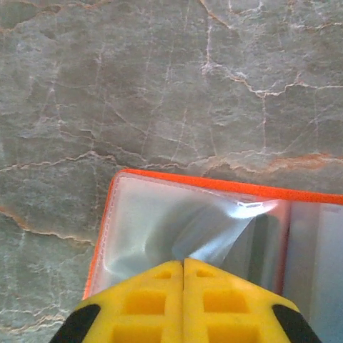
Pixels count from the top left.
* **the orange-red card holder at (x=189, y=178) distance along gripper axis:** 2.8 centimetres.
* **wrist-cam fingertip alignment to the orange-red card holder at (x=189, y=178):** Right by 0.1 centimetres; up by 2.1 centimetres.
